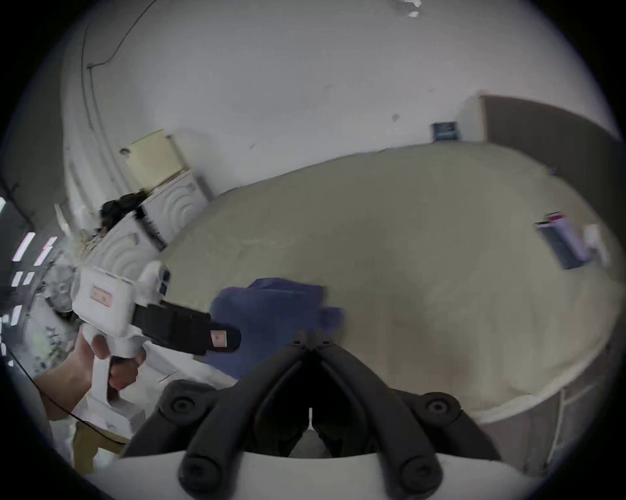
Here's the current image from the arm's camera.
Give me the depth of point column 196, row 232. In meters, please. 0.86 m from the camera.
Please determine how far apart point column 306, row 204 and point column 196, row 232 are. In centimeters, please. Somewhere around 66 cm.
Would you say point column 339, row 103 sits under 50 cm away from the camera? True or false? False.
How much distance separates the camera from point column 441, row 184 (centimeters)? 43 cm.
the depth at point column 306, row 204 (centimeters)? About 60 cm from the camera.
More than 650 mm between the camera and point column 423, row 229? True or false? False.
